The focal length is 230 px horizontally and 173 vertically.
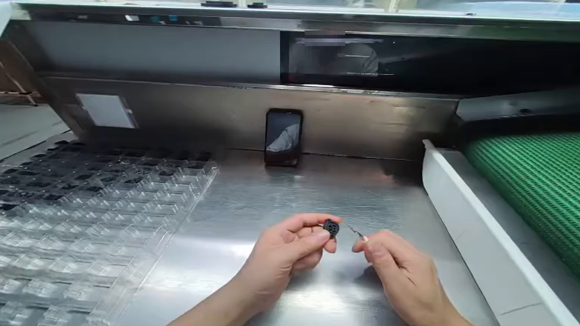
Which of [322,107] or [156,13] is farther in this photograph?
[322,107]

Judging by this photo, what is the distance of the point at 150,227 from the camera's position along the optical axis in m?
0.39

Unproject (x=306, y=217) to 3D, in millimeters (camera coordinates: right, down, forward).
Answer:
(21, 89, 293)

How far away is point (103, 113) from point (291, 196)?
50.1cm

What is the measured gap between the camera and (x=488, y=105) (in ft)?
1.40

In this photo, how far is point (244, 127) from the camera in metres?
0.54

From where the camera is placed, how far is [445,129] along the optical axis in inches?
19.67

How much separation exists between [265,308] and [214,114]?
1.536 ft

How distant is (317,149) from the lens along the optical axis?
0.57 m

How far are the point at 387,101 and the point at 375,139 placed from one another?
123 millimetres

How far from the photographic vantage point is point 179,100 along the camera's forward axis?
516 millimetres

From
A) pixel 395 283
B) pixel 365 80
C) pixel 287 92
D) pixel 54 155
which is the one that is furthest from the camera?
pixel 365 80

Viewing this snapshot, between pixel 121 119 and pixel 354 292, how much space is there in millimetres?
668

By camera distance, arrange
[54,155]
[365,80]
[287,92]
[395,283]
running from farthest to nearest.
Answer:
[365,80] → [54,155] → [287,92] → [395,283]

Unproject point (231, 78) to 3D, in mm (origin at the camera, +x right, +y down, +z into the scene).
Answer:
(-118, -227, 469)

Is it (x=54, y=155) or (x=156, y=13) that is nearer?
(x=156, y=13)

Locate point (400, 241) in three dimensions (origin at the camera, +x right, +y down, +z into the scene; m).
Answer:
(0.126, 0.119, 0.268)

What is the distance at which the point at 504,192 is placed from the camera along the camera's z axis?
1.005ft

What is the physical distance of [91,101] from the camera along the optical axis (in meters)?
0.52

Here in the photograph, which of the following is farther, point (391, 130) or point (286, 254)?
point (391, 130)

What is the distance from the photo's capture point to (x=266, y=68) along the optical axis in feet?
1.51

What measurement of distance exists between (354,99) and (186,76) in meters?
0.34

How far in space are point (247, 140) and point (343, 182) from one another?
255 millimetres
